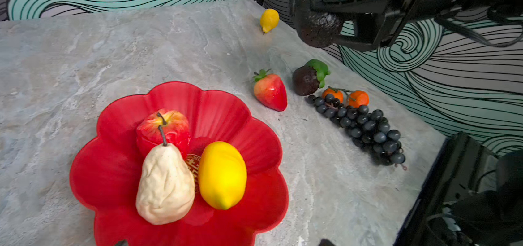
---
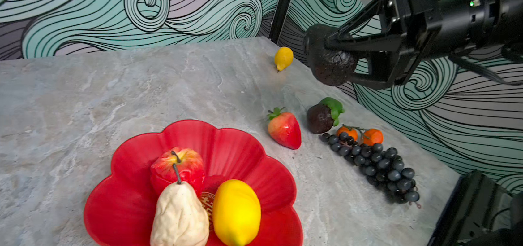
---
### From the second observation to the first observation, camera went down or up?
down

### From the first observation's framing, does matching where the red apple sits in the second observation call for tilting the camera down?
no

